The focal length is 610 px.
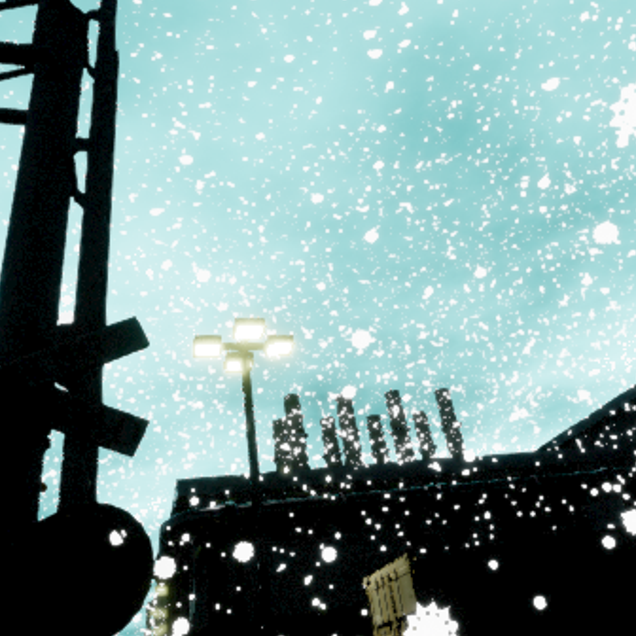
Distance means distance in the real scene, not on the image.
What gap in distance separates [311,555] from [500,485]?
31.6 ft

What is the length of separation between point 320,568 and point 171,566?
25.4 m

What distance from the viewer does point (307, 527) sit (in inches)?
1097

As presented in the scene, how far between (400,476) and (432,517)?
2510 millimetres

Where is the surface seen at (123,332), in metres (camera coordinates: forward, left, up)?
(4.08, 1.29, -0.09)

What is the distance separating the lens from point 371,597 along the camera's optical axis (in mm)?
12086

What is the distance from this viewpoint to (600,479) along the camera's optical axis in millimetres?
30912

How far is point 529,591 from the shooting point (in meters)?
10.5

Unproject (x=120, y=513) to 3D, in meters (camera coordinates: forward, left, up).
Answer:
(3.46, 1.10, -1.08)

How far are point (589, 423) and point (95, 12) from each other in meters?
45.8

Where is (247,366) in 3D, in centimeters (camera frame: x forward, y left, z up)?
(1484, 171, -114)

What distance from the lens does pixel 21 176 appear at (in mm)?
5086

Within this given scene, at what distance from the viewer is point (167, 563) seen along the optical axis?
3.62m

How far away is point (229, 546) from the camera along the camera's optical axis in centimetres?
2676

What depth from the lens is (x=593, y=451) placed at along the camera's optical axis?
1277 inches

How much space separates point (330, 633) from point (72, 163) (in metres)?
25.4

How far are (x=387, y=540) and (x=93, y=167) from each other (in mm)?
26605

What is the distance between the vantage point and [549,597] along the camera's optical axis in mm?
10496
